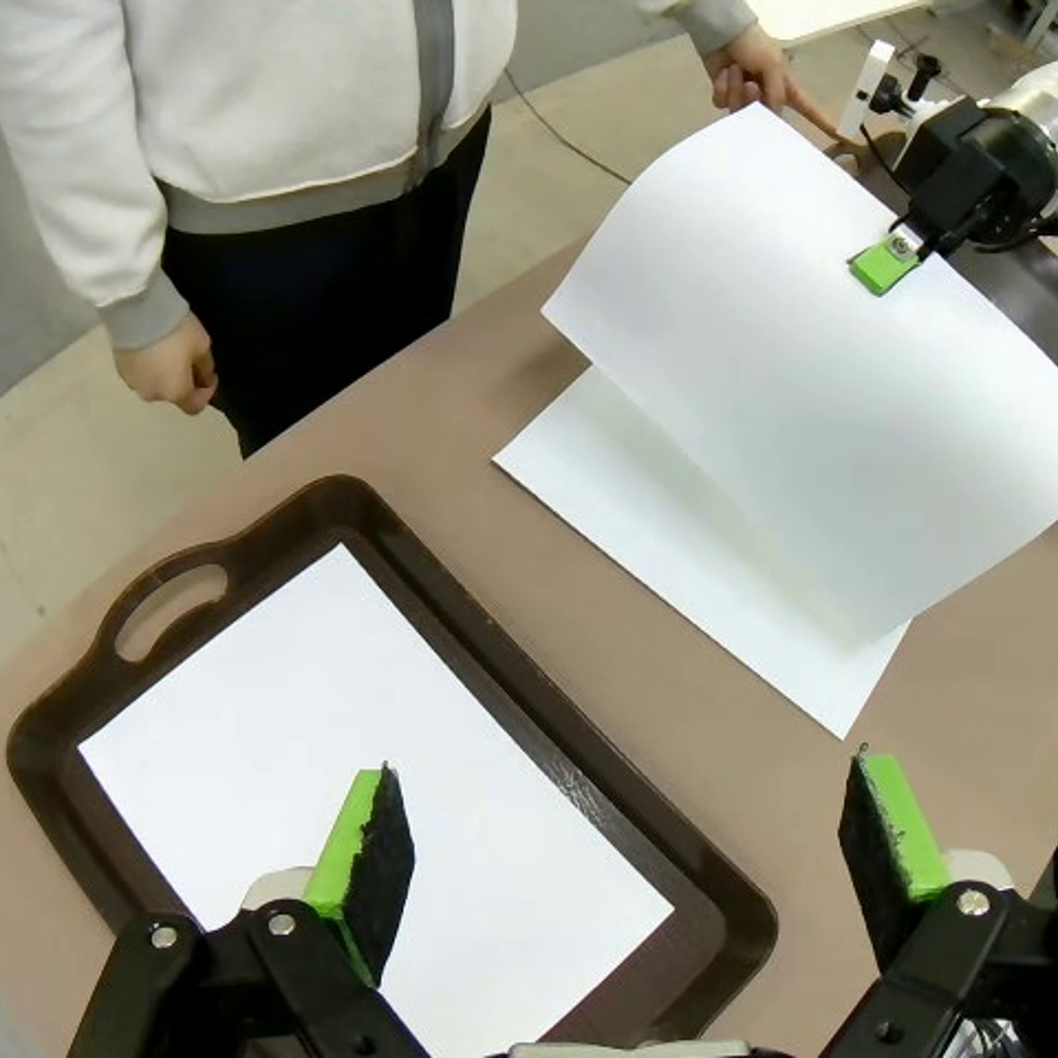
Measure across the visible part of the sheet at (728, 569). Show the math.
True size ≈ 29.6 cm
Edge pixels: (542, 413), (871, 689)
Size in the image = √((871 - 542)² + (689 - 413)²) = 429 px
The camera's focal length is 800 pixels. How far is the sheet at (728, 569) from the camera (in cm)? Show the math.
Depth = focal length · true size / size in the image = 800 · 29.6 / 429 = 55.2 cm
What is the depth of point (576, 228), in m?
1.880
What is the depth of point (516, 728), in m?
0.455
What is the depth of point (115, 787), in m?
0.387
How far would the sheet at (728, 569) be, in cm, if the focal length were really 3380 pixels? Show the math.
Depth = focal length · true size / size in the image = 3380 · 29.6 / 429 = 233.2 cm
